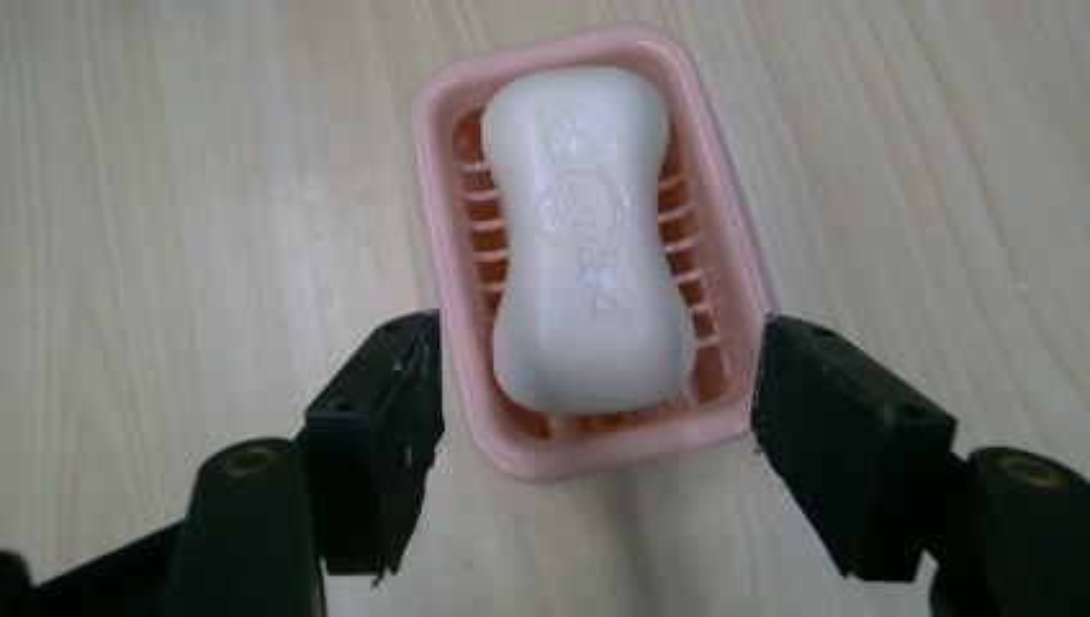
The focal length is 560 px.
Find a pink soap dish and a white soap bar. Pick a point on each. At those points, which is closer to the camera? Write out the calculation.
Pink soap dish: pixel (443, 165), depth ≈ 15.8 cm
White soap bar: pixel (589, 242), depth ≈ 13.6 cm
Comparison: 13.6 < 15.8
Closer: white soap bar
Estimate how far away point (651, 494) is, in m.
0.169
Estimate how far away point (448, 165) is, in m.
0.158
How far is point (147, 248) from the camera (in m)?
0.193
